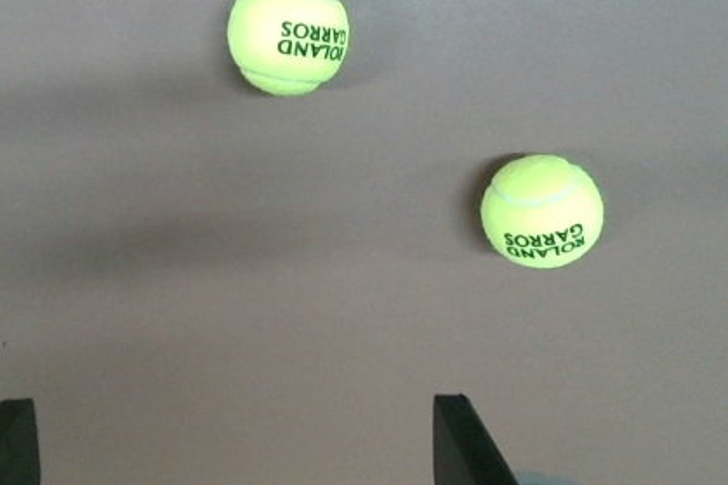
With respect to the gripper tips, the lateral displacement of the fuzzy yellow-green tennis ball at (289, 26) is 17 millimeters to the right.
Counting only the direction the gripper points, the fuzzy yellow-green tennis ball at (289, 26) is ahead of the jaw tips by 196 millimeters.
